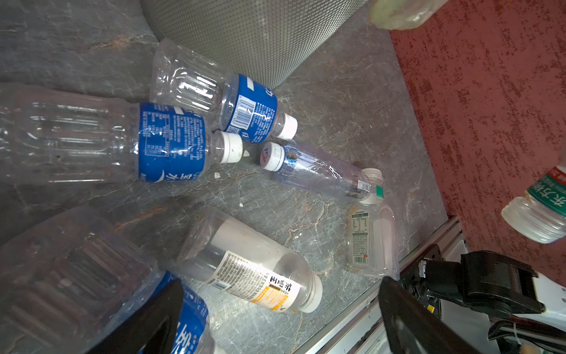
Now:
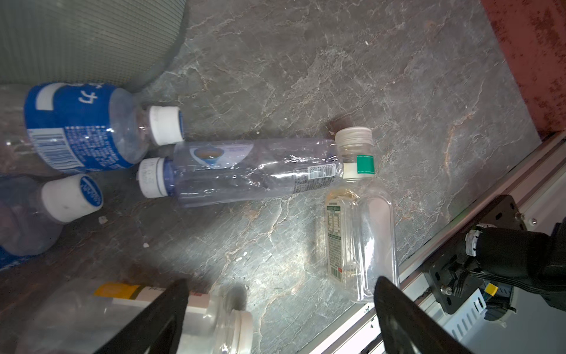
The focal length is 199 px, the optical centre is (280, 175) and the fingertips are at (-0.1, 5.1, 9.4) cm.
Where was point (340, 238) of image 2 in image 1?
[366, 234]
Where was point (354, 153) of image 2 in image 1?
[372, 183]
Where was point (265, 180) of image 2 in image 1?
[336, 179]
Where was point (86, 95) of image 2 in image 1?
[268, 91]
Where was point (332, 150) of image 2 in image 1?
[366, 176]
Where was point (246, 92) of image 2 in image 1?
[311, 126]
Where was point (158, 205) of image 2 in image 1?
[253, 178]
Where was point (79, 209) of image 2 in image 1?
[237, 155]
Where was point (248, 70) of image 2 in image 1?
[314, 115]
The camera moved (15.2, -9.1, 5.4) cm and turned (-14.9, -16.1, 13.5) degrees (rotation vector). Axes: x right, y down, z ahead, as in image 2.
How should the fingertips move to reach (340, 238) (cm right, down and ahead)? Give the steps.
Match in image 1: (366, 234)
Lens distortion: small
Corrected for the turn = (366, 234) rotated by (14.9, 16.1, -13.5) degrees = (447, 155)
Shift in x = 447 - 340 = 107 px
Pixels from centre = 447 - 280 = 167 px
Depth = (focal length × move right - pixels from centre × move ahead) / shift = (199 × 15.2 - 167 × 5.4) / 107 = (3024.8 - 901.8) / 107 = 2123 / 107 = 19.8 cm
Right of the camera ≈ 5.9 cm
Down from the camera ≈ 5.8 cm
Offset = (right, down, depth) - fingertips = (5.9, 5.8, 19.8) - (-0.1, 5.1, 9.4) = (6.0, 0.7, 10.4) cm
If I closed now, would that point be between the fingertips? no
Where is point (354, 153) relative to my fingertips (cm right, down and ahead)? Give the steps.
Match in image 1: (372, 183)
Lens distortion: small
Corrected for the turn = (372, 183) rotated by (14.9, 16.1, -13.5) degrees = (451, 91)
Shift in x = 451 - 354 = 97 px
Pixels from centre = 451 - 280 = 171 px
Depth = (focal length × move right - pixels from centre × move ahead) / shift = (199 × 15.2 - 171 × 5.4) / 97 = (3024.8 - 923.4) / 97 = 2101.4 / 97 = 21.7 cm
Right of the camera = (x - centre x) × depth / focal length = (354 - 280) × 21.7 / 199 = 8.1 cm
Down from the camera = (y - centre y) × depth / focal length = (153 - 175) × 21.7 / 199 = -2.4 cm
Offset = (right, down, depth) - fingertips = (8.1, -2.4, 21.7) - (-0.1, 5.1, 9.4) = (8.2, -7.5, 12.3) cm
If I closed now, would that point be between the fingertips? no
